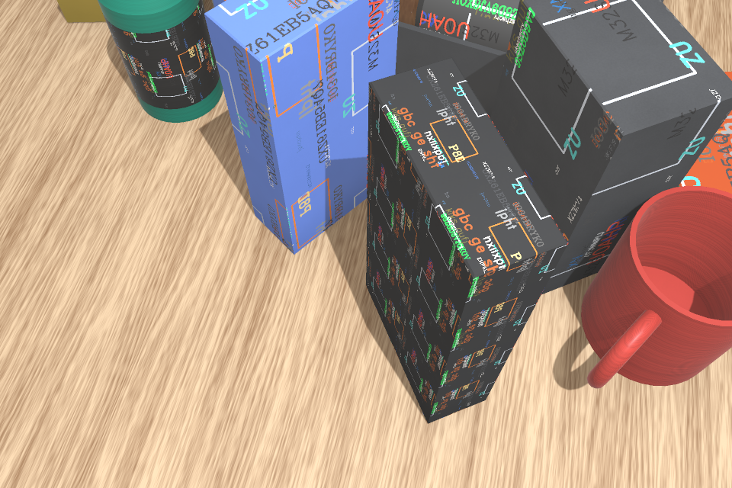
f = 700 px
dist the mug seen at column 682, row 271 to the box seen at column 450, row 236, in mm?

254 millimeters.

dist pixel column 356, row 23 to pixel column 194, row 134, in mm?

209 millimeters.

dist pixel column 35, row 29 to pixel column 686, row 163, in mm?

486 millimeters.

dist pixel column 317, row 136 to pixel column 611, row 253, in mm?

177 millimeters.

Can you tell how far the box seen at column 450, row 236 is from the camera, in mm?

245 millimeters.

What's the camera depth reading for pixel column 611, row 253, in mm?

390 millimeters.

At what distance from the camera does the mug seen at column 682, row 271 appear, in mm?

435 millimeters.

